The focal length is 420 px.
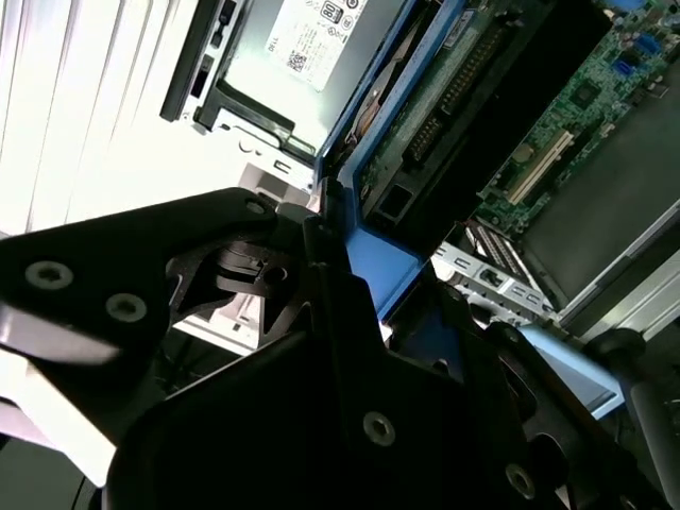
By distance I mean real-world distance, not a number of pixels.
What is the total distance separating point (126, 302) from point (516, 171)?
43.3cm

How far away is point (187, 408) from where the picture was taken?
6.2 cm

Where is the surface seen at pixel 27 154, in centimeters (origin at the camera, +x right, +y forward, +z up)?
(-33.9, 45.3, 10.7)

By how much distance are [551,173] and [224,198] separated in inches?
16.39

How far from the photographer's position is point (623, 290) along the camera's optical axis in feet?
1.043

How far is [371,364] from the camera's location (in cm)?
7.7

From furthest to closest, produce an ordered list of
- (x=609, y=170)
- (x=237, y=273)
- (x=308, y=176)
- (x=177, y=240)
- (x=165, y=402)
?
(x=609, y=170) > (x=308, y=176) > (x=237, y=273) > (x=177, y=240) > (x=165, y=402)

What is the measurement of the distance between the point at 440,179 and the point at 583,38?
4.8 centimetres

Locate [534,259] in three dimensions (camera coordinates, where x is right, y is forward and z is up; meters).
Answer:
(0.201, 0.428, -0.007)

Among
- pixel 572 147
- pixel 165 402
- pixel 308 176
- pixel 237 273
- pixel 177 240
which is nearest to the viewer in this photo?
pixel 165 402

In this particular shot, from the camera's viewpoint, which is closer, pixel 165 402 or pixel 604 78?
pixel 165 402

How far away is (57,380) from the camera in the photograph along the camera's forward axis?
0.064m

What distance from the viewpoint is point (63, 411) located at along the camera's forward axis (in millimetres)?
64

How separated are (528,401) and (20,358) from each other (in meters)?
0.110

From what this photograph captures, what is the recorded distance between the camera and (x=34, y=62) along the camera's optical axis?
40.5 cm

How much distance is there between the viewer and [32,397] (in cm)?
6.7

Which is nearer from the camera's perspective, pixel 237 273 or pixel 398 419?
pixel 398 419

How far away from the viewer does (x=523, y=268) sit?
1.368 feet

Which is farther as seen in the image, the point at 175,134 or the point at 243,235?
the point at 175,134

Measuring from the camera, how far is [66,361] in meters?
0.065

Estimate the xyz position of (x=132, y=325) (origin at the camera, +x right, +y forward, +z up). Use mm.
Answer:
(-33, 66, -12)

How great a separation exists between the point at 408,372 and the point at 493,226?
0.418 meters
